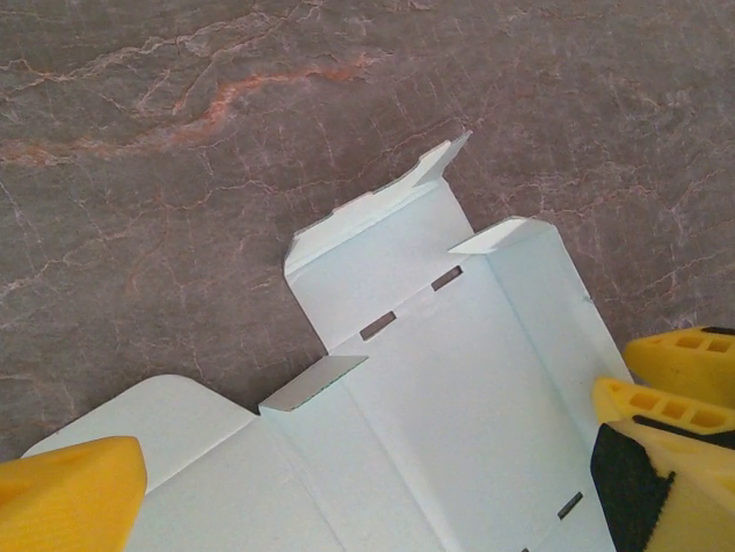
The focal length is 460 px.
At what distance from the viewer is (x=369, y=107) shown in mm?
229

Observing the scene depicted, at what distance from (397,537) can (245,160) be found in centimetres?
18.6

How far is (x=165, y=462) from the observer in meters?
0.178

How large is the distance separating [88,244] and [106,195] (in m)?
0.021

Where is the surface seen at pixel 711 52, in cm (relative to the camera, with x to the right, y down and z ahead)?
(25.7, -16.7, 34.3)

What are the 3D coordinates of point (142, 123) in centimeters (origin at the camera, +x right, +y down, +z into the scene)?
(-9.4, -6.3, 18.7)

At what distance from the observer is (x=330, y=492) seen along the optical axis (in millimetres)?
201

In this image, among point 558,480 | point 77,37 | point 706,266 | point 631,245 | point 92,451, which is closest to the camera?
point 92,451

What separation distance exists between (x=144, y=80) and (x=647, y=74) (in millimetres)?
316

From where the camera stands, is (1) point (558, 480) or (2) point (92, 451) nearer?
(2) point (92, 451)

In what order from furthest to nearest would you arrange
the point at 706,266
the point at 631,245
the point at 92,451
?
the point at 706,266 → the point at 631,245 → the point at 92,451

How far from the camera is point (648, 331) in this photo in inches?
11.37

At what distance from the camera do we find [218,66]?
202mm

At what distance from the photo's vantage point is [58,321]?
169 mm

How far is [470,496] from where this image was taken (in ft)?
0.748

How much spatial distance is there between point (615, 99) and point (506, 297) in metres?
0.162

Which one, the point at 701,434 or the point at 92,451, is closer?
the point at 92,451

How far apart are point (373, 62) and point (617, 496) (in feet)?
0.704

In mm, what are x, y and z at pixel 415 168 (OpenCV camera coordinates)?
(21, -48, 205)

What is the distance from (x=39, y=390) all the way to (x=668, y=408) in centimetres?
25.5

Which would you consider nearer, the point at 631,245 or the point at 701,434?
the point at 701,434

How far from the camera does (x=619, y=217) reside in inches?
11.37

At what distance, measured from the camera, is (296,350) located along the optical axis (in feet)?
0.664
